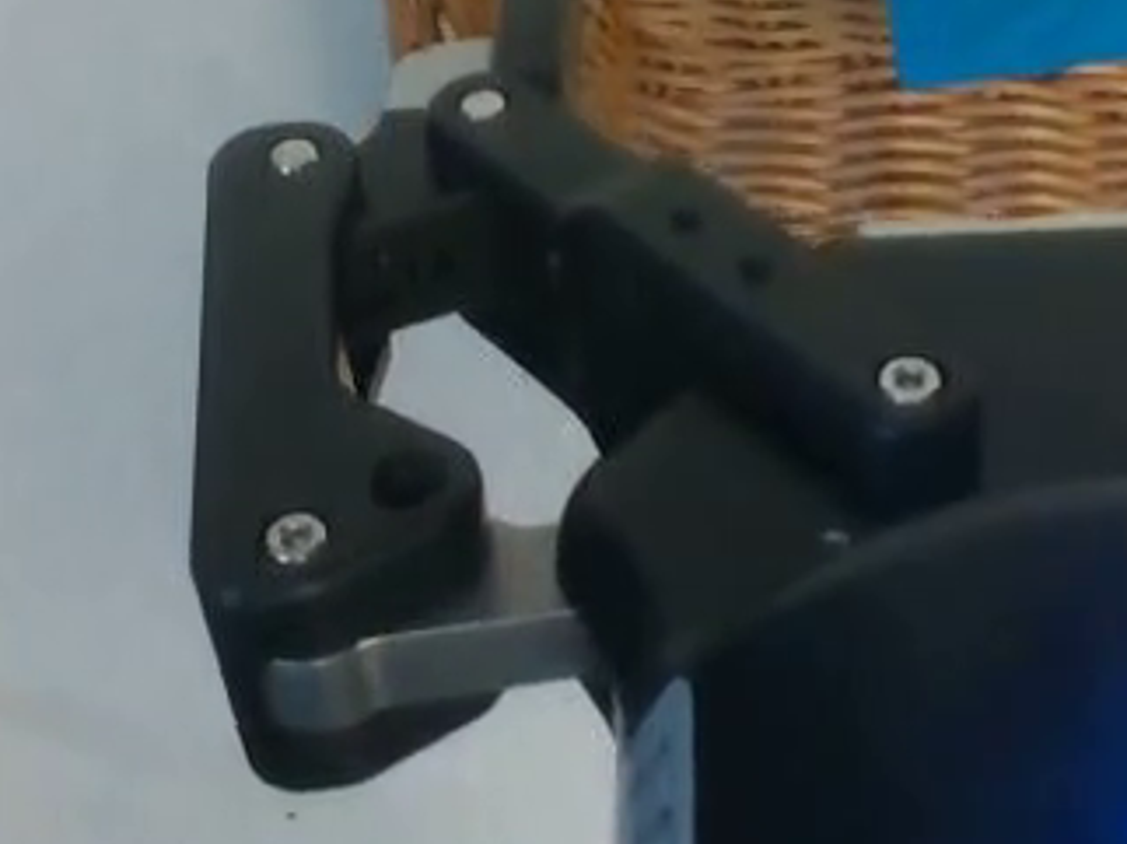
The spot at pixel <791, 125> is 2.1 cm above the tabletop.
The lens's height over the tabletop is 39.1 cm.
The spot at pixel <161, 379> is 0.0 cm above the tabletop.
